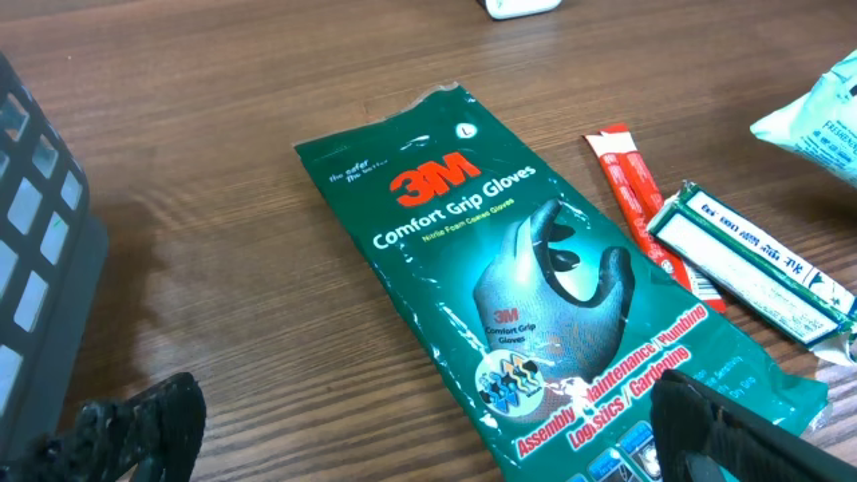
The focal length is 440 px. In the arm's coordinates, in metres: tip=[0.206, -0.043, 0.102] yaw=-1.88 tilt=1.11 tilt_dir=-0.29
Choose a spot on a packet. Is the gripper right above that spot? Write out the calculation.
Packet: pixel (552, 320)
Going straight down, the gripper lands: below the picture
Error right in the picture ~ 0.059 m
Error up in the picture ~ 0.069 m
Picture right, in the arm's axes = (cos(yaw), sin(yaw)) = (cos(-1.88), sin(-1.88)) = (-0.304, -0.953)
Picture up, in the arm's axes = (-sin(yaw), cos(yaw)) = (0.953, -0.304)
Move = error right * picture right + error up * picture up = 0.059 * (-0.304, -0.953) + 0.069 * (0.953, -0.304) = (0.048, -0.077) m
Goal = tip + move = (0.206, -0.043) + (0.048, -0.077) = (0.254, -0.120) m
Length of the move = sqrt(0.048**2 + (-0.077)**2) = 0.091 m
Lined up (within 0.02 m)? 0.091 >= 0.02, so no
